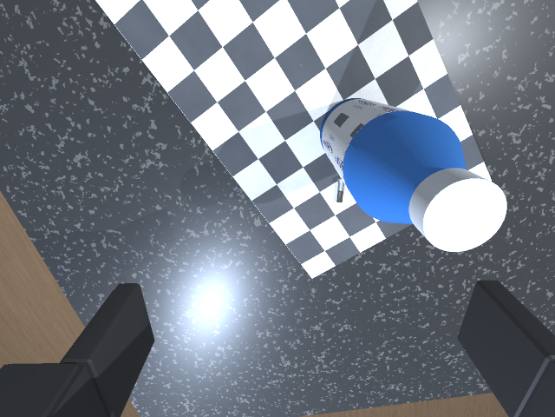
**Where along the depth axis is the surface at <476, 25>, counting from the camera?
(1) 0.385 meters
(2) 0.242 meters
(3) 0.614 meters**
(2)

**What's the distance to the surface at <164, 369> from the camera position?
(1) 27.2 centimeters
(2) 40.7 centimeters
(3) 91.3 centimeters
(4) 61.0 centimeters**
(2)

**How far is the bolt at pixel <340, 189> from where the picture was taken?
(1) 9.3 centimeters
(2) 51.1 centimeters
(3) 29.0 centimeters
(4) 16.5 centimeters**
(3)

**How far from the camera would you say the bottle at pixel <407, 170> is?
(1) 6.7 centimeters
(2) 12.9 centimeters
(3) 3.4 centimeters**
(2)

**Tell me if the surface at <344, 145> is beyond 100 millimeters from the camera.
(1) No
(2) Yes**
(2)

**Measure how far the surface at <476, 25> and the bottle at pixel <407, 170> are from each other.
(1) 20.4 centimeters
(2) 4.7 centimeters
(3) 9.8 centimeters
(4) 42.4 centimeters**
(1)

